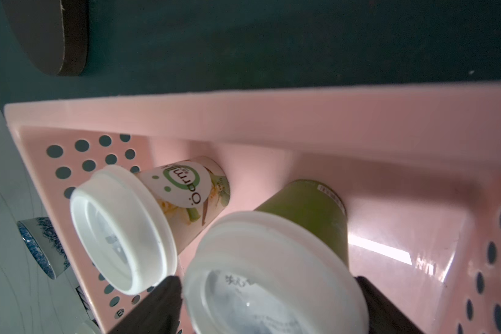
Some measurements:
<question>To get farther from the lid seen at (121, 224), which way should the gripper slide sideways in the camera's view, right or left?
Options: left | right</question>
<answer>right</answer>
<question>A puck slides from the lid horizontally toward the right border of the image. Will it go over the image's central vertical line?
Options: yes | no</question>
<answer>yes</answer>
